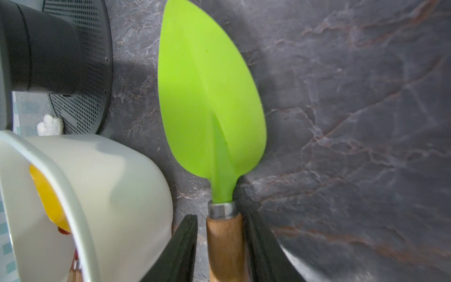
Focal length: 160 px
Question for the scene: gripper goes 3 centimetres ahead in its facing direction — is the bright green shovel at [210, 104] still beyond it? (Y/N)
N
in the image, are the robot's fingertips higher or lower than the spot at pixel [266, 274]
higher
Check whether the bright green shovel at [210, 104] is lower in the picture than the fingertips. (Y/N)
N
